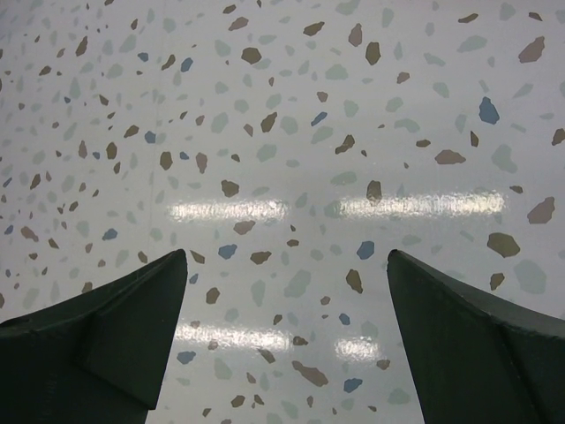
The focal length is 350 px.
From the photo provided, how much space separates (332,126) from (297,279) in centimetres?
13.1

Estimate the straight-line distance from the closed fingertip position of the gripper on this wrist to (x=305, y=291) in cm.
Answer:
14.2

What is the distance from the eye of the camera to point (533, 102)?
0.248 meters

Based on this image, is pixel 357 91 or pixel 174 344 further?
pixel 174 344

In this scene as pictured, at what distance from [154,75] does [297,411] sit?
34.4 centimetres

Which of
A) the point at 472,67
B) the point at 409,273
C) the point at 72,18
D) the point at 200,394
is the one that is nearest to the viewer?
the point at 409,273

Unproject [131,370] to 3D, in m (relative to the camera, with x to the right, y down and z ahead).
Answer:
(-0.045, 0.044, 0.098)

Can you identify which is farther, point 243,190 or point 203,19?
point 203,19

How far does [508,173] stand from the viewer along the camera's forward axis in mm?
248

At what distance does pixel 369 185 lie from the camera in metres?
0.278

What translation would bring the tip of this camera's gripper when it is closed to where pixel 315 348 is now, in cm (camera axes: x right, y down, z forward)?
(2.2, 8.6, 12.7)

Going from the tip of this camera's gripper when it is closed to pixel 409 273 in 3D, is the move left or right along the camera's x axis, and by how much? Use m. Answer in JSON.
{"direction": "right", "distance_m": 0.044}

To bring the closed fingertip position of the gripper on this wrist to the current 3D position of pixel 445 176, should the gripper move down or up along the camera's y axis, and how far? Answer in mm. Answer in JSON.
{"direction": "up", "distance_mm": 49}

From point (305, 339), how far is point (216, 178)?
6.34 inches

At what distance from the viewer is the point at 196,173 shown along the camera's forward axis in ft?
1.076

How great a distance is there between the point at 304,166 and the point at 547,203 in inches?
7.09

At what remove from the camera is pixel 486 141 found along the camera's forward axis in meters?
0.255

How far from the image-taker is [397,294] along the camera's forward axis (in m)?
0.137

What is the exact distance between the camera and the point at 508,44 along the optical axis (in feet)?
0.845

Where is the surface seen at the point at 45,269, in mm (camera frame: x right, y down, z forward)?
(-265, 57, 373)

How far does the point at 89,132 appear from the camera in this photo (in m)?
0.375

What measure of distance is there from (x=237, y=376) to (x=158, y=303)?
20.5cm

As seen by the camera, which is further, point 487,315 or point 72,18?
point 72,18

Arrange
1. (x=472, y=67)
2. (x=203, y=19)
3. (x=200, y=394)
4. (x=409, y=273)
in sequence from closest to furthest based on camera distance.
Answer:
(x=409, y=273)
(x=472, y=67)
(x=200, y=394)
(x=203, y=19)

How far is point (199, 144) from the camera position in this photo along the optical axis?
1.084 ft

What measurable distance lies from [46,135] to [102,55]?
113 mm

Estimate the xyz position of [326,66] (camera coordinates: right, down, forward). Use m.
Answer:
(0.032, -0.131, 0.300)
